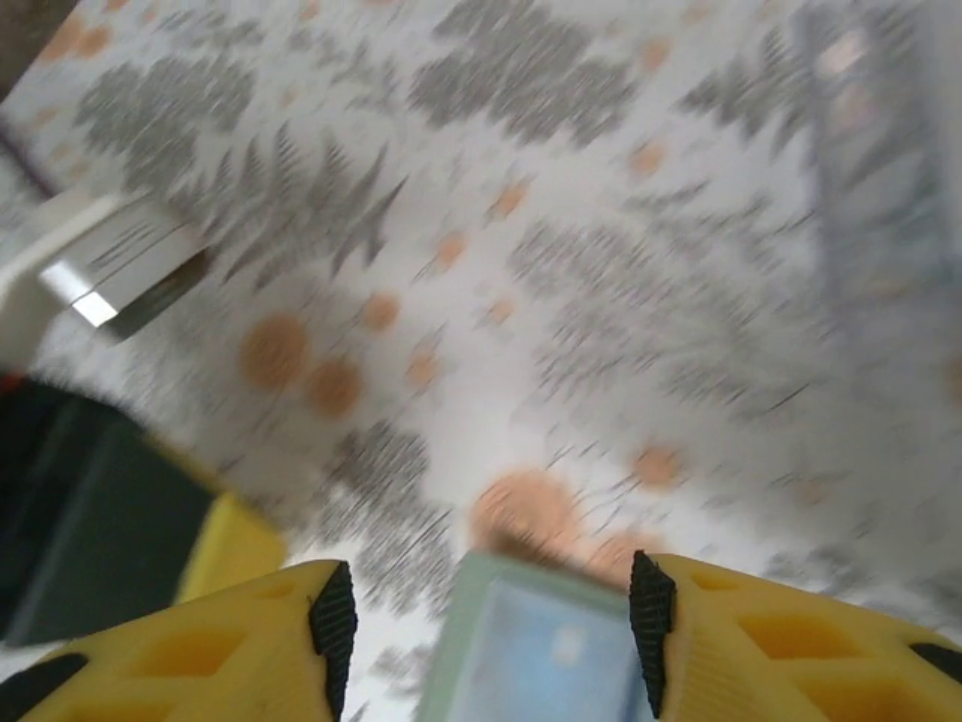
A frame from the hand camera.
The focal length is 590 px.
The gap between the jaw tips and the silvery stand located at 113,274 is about 15.0 centimeters.
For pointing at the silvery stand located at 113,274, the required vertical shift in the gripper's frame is up.
